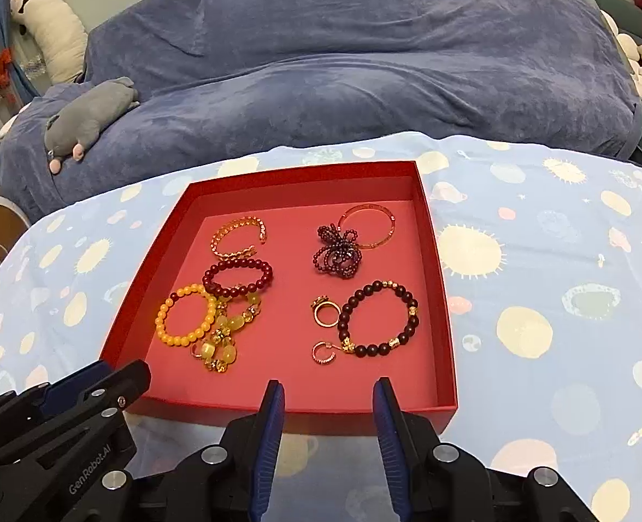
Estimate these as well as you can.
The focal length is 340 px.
Give me the range from the camera to the spot at x=162, y=371.
[A] 42.2 centimetres
[B] 24.3 centimetres
B
Give me the range from the camera to the spot at x=39, y=256.
[A] 19.8 centimetres
[B] 43.2 centimetres
[C] 94.2 centimetres
B
Give me the range from the camera to the spot at x=558, y=202.
[A] 31.2 centimetres
[B] 117.3 centimetres
[C] 48.5 centimetres
[D] 75.4 centimetres
A
Give me the range from the camera to the spot at x=128, y=113.
[A] 203.6 centimetres
[B] 103.8 centimetres
B
Give me the range from the camera to the spot at x=84, y=314.
[A] 224.0 centimetres
[B] 30.8 centimetres
[C] 115.6 centimetres
[D] 59.7 centimetres
B
Give me the range from the camera to the spot at x=217, y=218.
[A] 21.9 centimetres
[B] 37.0 centimetres
B
Work out how far the spot at x=539, y=379 is from the camera's viewpoint.
[A] 30.2 centimetres
[B] 18.8 centimetres
B
